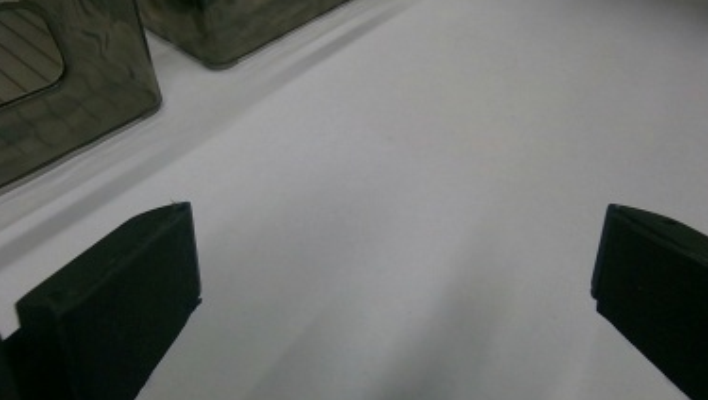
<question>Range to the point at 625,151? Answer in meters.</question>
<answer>The distance between the lens and the point at 625,151 is 0.213 m.</answer>
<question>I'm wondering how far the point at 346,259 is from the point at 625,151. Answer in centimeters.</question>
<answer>The actual distance between the point at 625,151 and the point at 346,259 is close to 16.4 cm.</answer>
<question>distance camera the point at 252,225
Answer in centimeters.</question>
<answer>Measured from the camera, the point at 252,225 is 16.2 cm away.</answer>
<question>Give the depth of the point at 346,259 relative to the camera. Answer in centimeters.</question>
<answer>The camera is separated from the point at 346,259 by 15.7 cm.</answer>
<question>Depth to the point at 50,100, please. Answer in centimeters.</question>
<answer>The range from the camera to the point at 50,100 is 14.9 cm.</answer>
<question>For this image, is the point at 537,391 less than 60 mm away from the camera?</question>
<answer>nope</answer>
